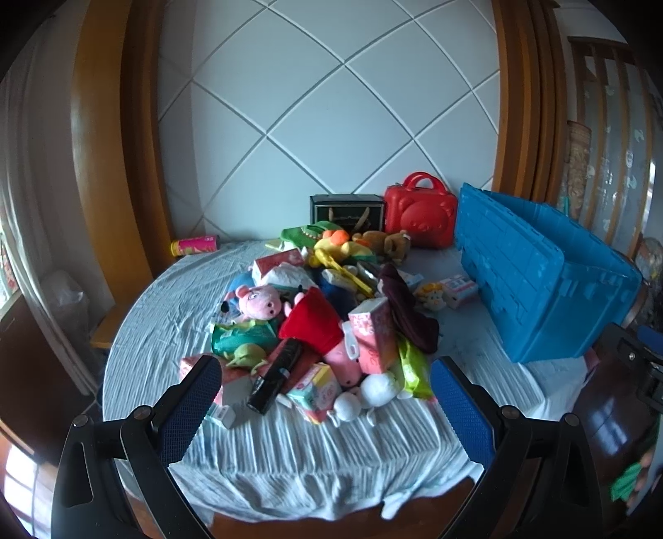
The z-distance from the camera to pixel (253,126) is 79.5 centimetres.
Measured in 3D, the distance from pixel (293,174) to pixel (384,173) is 36.4 centimetres.
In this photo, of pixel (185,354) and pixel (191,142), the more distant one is pixel (191,142).
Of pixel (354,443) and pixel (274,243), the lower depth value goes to pixel (354,443).
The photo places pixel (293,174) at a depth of 92.0 centimetres.
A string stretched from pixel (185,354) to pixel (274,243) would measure 58.7 centimetres.
